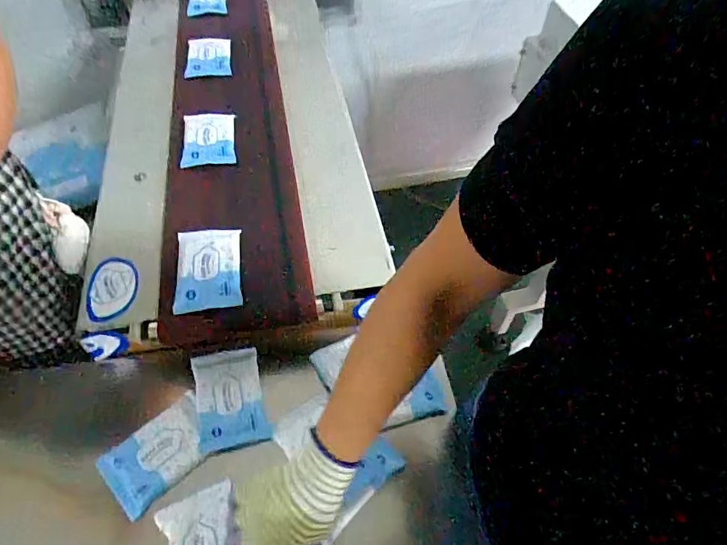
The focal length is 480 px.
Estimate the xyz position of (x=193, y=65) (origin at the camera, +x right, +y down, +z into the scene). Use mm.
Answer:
(-391, -477, 1096)

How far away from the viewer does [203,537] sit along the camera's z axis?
0.533 m

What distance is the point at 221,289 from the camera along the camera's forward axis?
63.6 centimetres

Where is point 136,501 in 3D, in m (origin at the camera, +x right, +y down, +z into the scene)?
(-0.266, 0.268, 0.560)

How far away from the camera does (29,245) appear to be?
64.8cm

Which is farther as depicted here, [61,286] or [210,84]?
[210,84]

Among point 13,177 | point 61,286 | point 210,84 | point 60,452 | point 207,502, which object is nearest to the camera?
point 207,502

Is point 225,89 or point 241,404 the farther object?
point 225,89

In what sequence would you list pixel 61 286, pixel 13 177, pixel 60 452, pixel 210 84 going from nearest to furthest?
pixel 13 177 < pixel 61 286 < pixel 60 452 < pixel 210 84

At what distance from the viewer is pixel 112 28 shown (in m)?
1.272

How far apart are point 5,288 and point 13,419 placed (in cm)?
22.4

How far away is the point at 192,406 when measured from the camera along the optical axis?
62.2 centimetres

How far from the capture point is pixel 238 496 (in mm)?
492

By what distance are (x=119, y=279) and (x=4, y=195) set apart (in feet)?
0.565

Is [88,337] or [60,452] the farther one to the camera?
[60,452]

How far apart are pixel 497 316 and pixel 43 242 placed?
0.619 meters

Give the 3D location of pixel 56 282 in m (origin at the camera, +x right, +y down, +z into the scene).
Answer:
(-0.445, 0.014, 0.688)

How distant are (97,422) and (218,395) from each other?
32.0 cm

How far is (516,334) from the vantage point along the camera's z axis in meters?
0.424

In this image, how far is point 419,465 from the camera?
0.595 m

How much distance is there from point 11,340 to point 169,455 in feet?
1.010

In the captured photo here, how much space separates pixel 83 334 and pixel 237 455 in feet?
0.854

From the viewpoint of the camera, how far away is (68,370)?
29.55 inches
